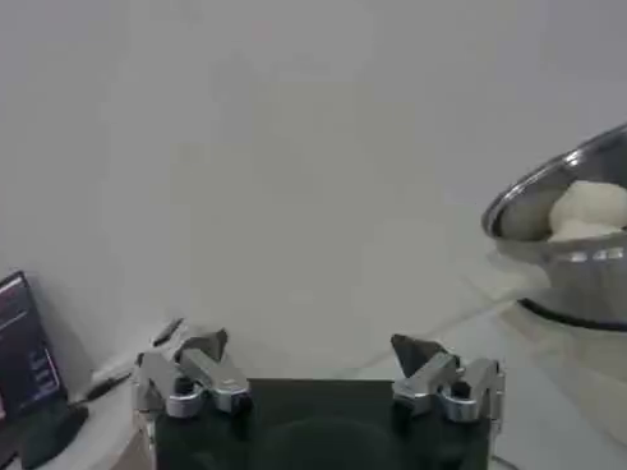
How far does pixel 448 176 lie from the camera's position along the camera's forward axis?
69.0cm

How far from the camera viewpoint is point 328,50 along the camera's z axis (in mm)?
677

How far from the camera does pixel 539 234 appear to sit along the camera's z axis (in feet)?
1.58

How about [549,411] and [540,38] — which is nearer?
[549,411]

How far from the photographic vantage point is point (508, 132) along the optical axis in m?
0.67

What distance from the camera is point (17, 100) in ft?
2.44

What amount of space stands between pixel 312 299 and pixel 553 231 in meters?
0.40

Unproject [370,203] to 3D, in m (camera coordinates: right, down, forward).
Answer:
(0.094, -0.052, 0.711)

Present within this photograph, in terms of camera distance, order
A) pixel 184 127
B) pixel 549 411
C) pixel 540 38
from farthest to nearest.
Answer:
pixel 184 127
pixel 540 38
pixel 549 411

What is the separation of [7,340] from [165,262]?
351mm

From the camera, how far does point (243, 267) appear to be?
751 mm

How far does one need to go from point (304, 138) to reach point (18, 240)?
58.8 cm

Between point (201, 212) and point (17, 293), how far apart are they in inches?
15.76

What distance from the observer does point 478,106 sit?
2.181 feet

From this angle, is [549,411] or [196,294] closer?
[549,411]

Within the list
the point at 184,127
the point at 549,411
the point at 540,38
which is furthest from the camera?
the point at 184,127

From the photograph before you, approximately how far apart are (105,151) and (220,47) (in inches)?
10.87

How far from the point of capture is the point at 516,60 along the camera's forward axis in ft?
2.12

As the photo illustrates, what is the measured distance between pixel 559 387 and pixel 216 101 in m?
0.64

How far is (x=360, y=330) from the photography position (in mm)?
746

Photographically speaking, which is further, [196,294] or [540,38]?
[196,294]

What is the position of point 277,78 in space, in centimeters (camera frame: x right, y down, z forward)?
(-6.0, -25.7, 69.2)

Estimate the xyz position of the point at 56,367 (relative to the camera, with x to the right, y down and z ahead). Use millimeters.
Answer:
(-483, 248, 761)
